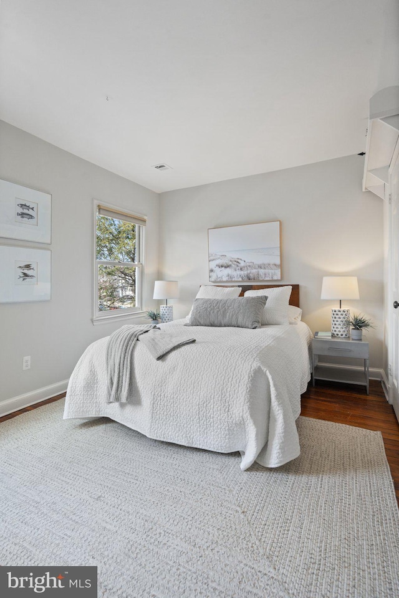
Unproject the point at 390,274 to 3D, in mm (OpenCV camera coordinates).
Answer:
(1746, -225, 2758)

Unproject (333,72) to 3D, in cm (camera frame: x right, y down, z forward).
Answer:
(92, -156, 207)

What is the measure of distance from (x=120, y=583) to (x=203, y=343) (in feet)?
4.43

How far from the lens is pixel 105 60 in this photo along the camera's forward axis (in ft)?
6.40

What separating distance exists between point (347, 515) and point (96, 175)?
3.84 meters

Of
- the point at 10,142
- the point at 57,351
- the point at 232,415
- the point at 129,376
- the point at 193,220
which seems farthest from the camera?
the point at 193,220

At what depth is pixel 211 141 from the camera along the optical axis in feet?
10.0

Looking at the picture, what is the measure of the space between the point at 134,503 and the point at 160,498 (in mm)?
131

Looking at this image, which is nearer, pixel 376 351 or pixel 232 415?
pixel 232 415

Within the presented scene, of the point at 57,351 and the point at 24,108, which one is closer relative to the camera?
the point at 24,108

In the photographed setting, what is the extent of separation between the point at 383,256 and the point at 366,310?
62cm

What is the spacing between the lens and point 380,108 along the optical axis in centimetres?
193

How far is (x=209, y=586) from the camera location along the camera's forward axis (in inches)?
42.3

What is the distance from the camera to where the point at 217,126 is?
2.76 m

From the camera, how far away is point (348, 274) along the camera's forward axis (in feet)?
11.5

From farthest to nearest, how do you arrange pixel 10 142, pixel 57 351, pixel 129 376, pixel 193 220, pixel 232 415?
1. pixel 193 220
2. pixel 57 351
3. pixel 10 142
4. pixel 129 376
5. pixel 232 415

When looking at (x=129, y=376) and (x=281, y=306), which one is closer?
(x=129, y=376)

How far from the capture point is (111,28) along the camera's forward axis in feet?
5.63

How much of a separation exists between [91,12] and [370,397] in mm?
3542

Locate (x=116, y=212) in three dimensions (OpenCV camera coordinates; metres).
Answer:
(-1.08, -1.12, 3.92)

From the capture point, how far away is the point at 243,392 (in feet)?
5.72

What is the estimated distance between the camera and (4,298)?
2631 millimetres

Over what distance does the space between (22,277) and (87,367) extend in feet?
3.80
